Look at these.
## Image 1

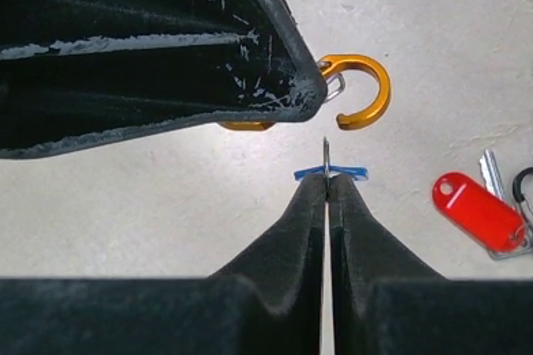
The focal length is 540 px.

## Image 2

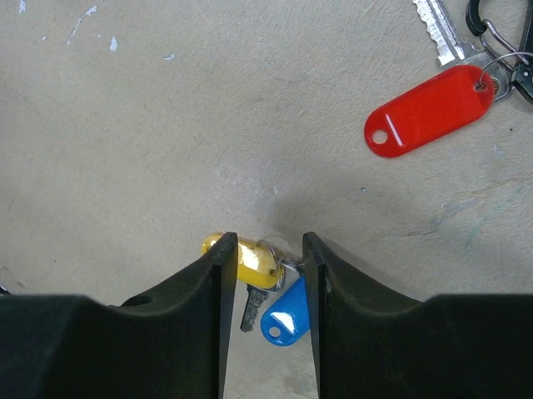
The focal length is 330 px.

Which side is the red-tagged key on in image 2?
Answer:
right
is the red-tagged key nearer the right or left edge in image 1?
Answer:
right
